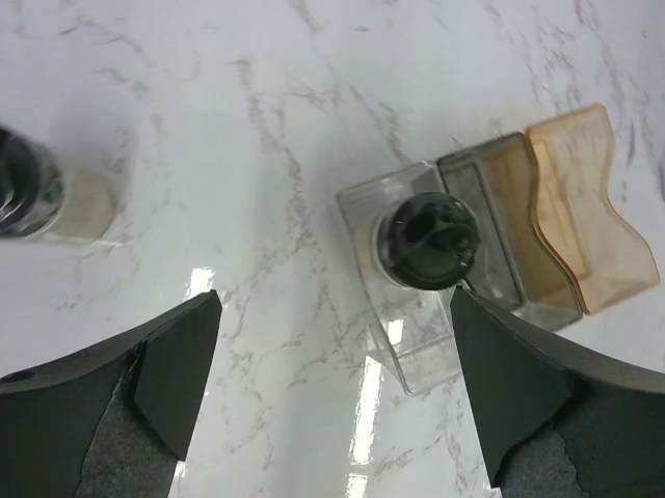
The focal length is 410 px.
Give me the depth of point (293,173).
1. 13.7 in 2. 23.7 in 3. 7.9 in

1

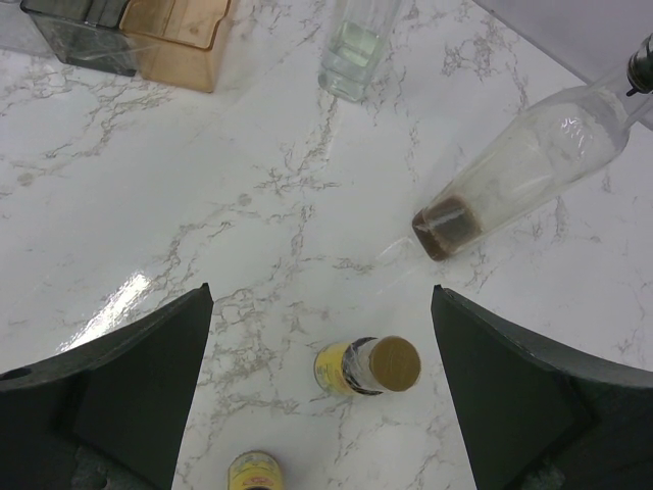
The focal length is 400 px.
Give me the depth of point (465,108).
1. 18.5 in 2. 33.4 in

1

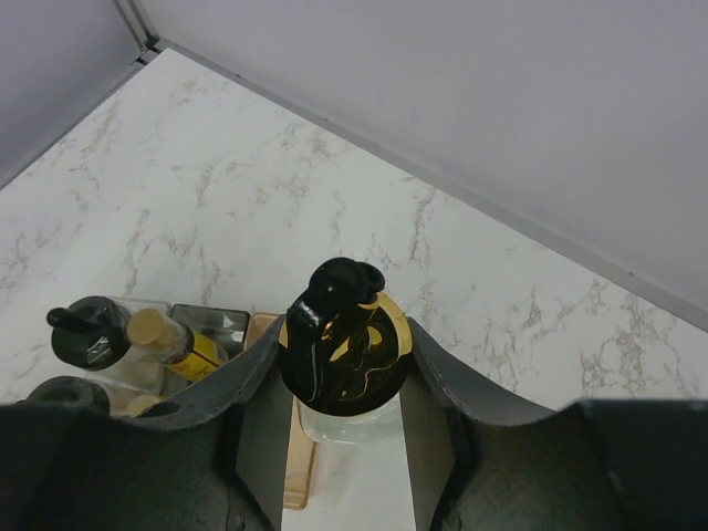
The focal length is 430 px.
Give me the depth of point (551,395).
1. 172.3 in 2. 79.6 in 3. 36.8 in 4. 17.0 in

4

